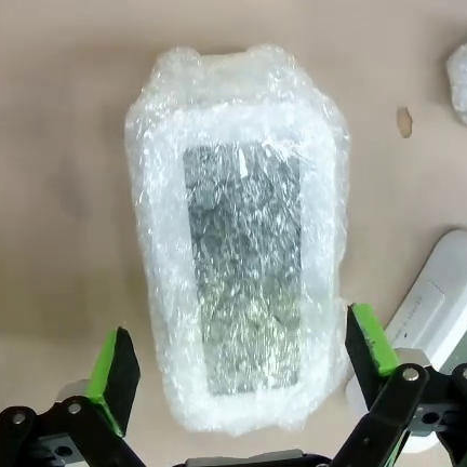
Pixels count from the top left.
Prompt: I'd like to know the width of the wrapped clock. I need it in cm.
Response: 8.3 cm.

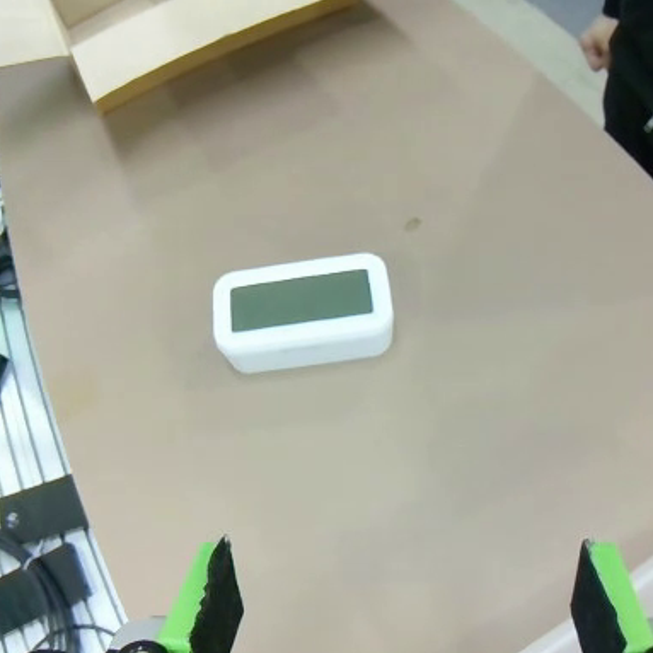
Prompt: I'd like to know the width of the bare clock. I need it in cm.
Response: 7.1 cm.

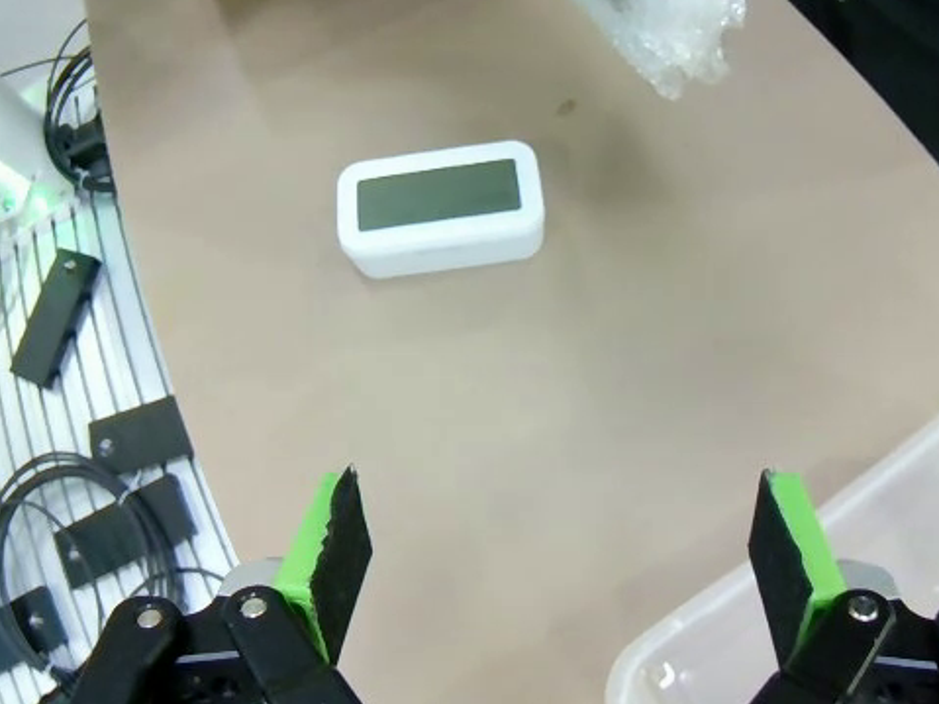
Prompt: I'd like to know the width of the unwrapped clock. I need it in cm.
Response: 7.3 cm.

